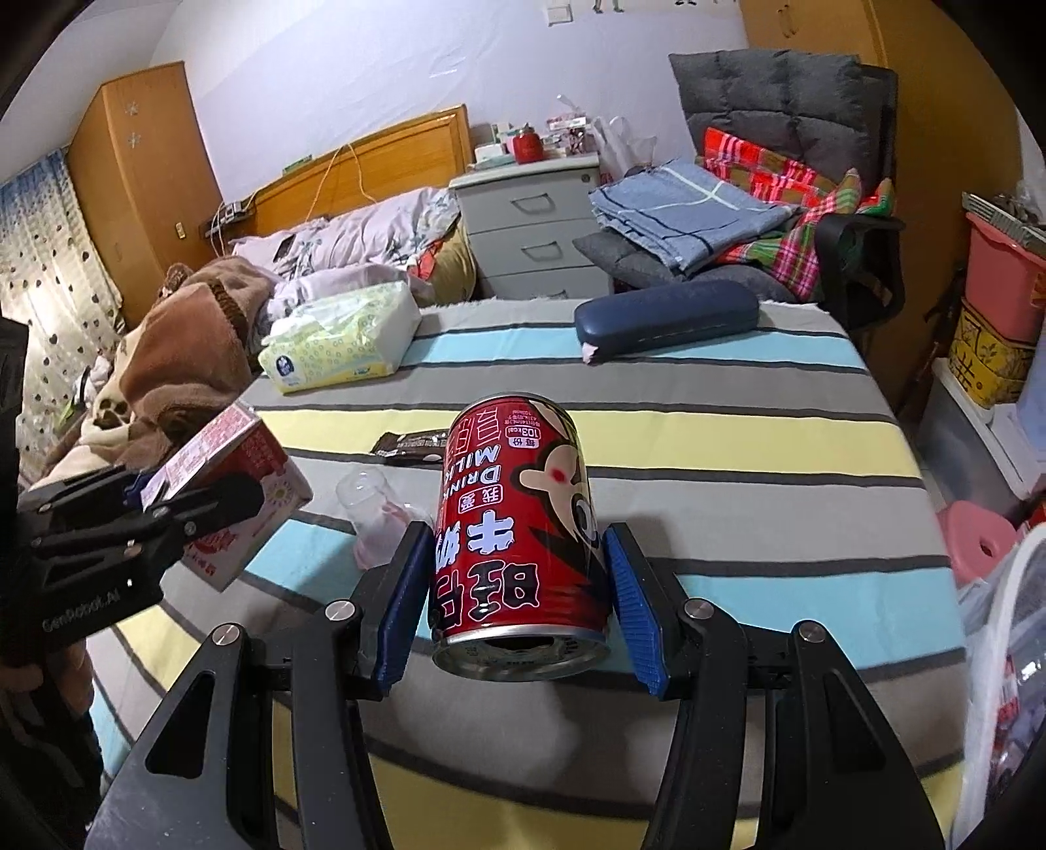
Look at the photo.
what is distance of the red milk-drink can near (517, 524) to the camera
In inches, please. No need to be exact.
4 in
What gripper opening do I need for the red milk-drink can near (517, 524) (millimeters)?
44 mm
